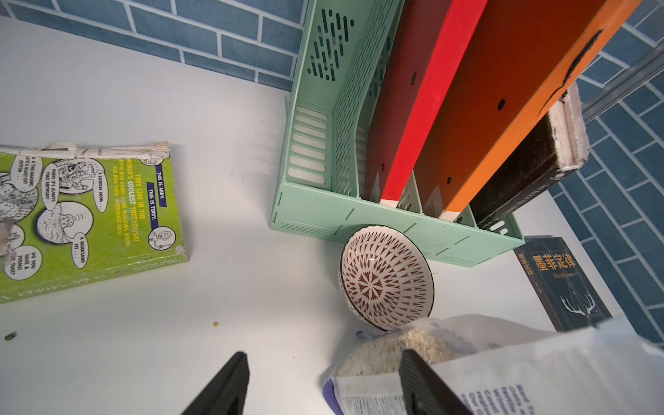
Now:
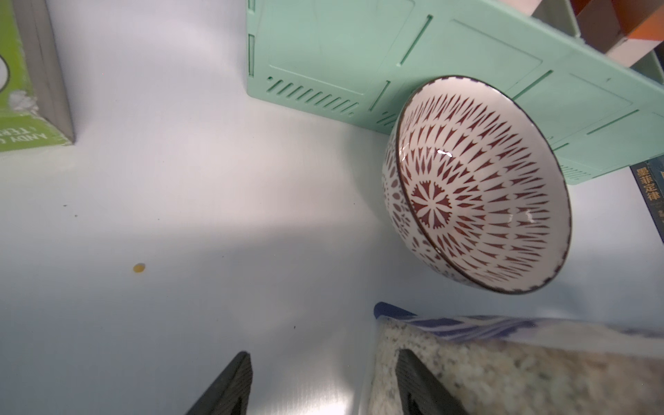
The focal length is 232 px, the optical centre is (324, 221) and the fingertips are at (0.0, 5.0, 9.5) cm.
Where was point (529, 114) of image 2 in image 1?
[411, 239]
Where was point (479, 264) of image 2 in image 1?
[393, 319]
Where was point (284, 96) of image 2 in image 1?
[289, 229]
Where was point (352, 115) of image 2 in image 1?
[325, 236]
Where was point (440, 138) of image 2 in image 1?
[372, 249]
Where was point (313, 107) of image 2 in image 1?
[304, 233]
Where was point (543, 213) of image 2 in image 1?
[424, 291]
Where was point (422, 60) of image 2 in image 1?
[355, 219]
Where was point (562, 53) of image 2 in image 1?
[416, 218]
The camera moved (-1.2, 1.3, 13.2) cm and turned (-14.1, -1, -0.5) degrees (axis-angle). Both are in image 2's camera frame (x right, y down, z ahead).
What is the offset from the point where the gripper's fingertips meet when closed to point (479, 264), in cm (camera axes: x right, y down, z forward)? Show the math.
Match in image 1: (393, 319)
Lens distortion: small
Corrected for the turn = (393, 319) rotated by (14.1, 1, 0.5) degrees = (392, 258)
Shift in x = 392 - 479 = -87 px
Pixels from centre = 392 - 324 = 68 px
Depth = (focal length * move right - pixels from centre * move ahead) / shift = (232 * (-1.2) - 68 * 13.2) / (-87) = (-278.4 - 897.6) / (-87) = -1176 / (-87) = 13.5 cm
Right of the camera ≈ 9.0 cm
Down from the camera ≈ 2.3 cm
From the fingertips = (right, down, depth) - fingertips = (9.0, 2.3, 13.5) - (0.0, 5.0, 9.5) = (9.0, -2.7, 4.0) cm
If I closed now, would that point be between the fingertips? no
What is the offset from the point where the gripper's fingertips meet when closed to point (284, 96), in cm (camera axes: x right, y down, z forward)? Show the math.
Match in image 1: (289, 229)
Lens distortion: small, but non-square pixels can throw off triangulation
Depth by eye ≈ 14.7 cm
Right of the camera ≈ -2.6 cm
Down from the camera ≈ -7.5 cm
From the fingertips = (right, down, depth) - fingertips = (-2.6, -7.5, 14.7) - (0.0, 5.0, 9.5) = (-2.6, -12.5, 5.2) cm
If I closed now, would that point be between the fingertips? no
